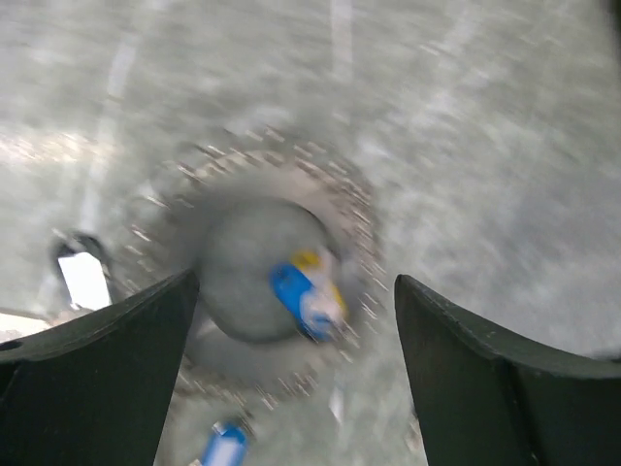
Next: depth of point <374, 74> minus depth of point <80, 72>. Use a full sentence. Subtracting the depth of point <80, 72> from that of point <374, 74> gives 65mm.
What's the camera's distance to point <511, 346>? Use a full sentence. Point <511, 346> is at a depth of 79mm.
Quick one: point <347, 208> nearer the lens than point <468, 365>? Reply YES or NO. NO
